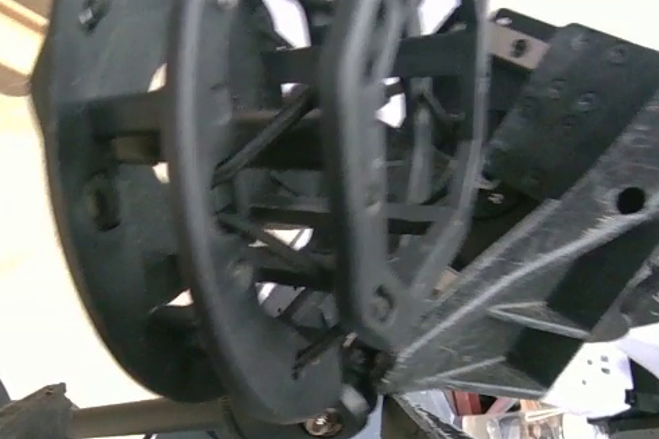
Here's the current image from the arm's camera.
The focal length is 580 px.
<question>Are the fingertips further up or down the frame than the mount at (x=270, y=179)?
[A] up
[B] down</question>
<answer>B</answer>
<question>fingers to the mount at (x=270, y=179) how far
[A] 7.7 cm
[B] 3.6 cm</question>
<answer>A</answer>
